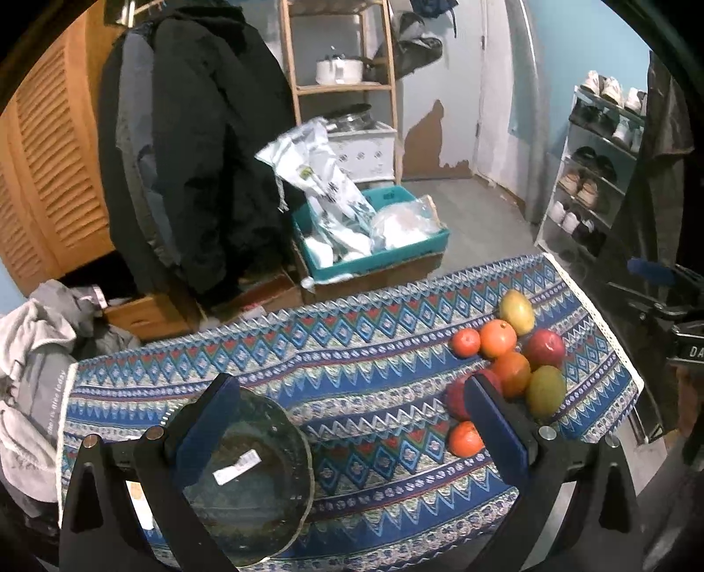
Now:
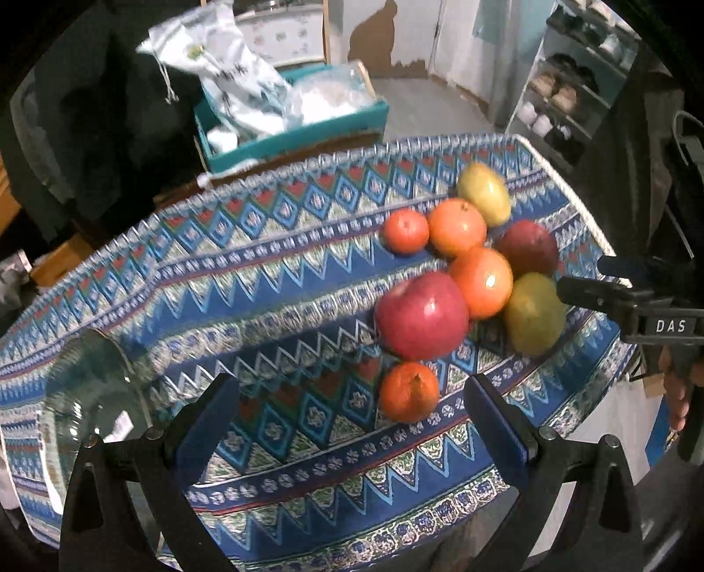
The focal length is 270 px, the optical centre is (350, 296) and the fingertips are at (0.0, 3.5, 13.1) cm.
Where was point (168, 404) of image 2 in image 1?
[312, 443]
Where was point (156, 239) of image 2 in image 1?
[291, 330]
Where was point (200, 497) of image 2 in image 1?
[327, 505]
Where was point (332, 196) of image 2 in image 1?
[418, 316]
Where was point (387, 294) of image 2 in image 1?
[453, 382]
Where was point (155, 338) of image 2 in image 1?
[295, 400]
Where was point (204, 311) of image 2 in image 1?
[337, 387]
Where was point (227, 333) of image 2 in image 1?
[354, 402]
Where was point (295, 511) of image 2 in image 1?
[393, 512]
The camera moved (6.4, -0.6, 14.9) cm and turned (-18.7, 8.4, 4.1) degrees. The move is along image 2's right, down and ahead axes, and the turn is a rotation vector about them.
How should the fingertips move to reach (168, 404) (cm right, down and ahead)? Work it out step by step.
Same point in image 1: (312, 443)
Lens distortion: too large to triangulate
Depth ≈ 17.2 cm
Right of the camera ≈ -14.9 cm
Down from the camera ≈ 8.8 cm
From the fingertips = (right, down, depth) - fingertips = (-14.9, 8.8, 17.2) - (0.0, 3.5, 13.1) = (-14.9, 5.3, 4.1) cm
Between the fingers? no
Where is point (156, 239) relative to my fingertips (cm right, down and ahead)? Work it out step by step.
Same point in image 1: (291, 330)
Lens distortion: too large to triangulate
Depth ≈ 23.2 cm
Right of the camera ≈ -20.9 cm
Down from the camera ≈ -6.2 cm
From the fingertips = (right, down, depth) - fingertips = (-20.9, -6.2, 23.2) - (0.0, 3.5, 13.1) = (-20.9, -9.7, 10.1) cm
Between the fingers? no
